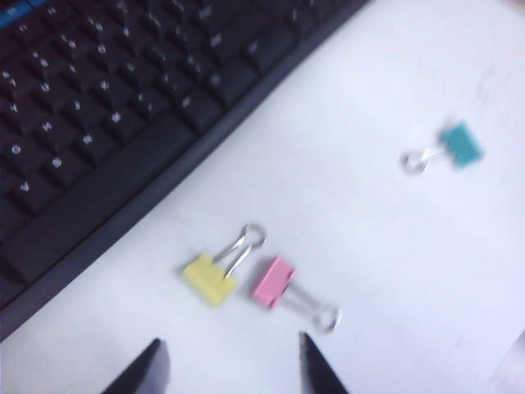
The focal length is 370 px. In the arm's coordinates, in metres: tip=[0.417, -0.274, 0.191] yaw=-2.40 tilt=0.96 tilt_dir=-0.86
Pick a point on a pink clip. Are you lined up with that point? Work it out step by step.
Pink clip: at (273, 283)
Spot straight below the gripper: (238, 362)
Gap right in the image ≈ 0.017 m
Gap up in the image ≈ 0.038 m
Image right, in the arm's axes = (cos(yaw), sin(yaw)) = (cos(-2.40), sin(-2.40)) = (-0.737, -0.675)
Image up, in the arm's axes = (-sin(yaw), cos(yaw)) = (0.675, -0.737)
Move = gap right × image right + gap up × image up = 0.017 × (-0.737, -0.675) + 0.038 × (0.675, -0.737) = (0.013, -0.039) m
Target = tip + move = (0.417, -0.274) + (0.013, -0.039) = (0.430, -0.313) m
Length of the move = √(0.013² + (-0.039)²) = 0.041 m
Lined up (within 0.02 m)? 0.041 ≥ 0.02, so no
